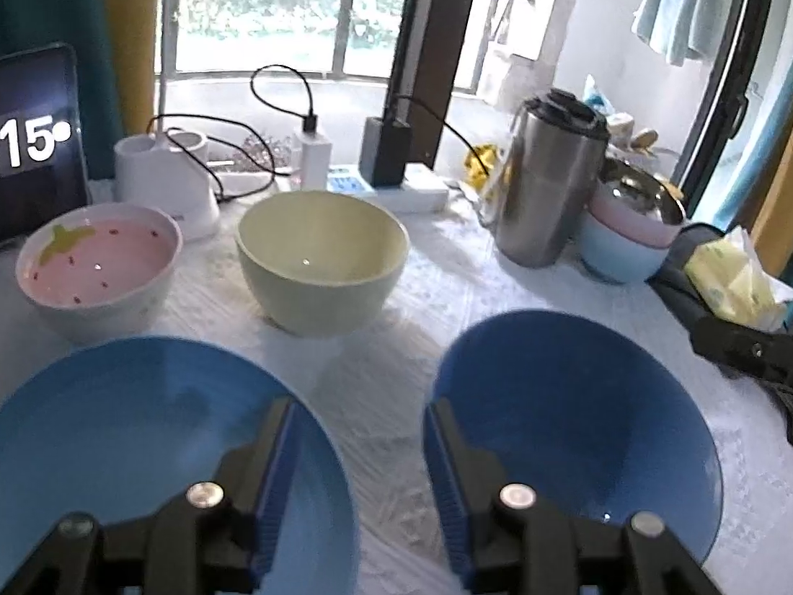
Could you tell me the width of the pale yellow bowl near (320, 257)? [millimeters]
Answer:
~113 mm
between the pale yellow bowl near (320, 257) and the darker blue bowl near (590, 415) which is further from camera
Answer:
The pale yellow bowl
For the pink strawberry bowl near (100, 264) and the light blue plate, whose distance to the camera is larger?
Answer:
The pink strawberry bowl
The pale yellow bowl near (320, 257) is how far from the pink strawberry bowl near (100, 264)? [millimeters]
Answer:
~177 mm
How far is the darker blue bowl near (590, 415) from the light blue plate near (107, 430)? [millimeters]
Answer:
~283 mm
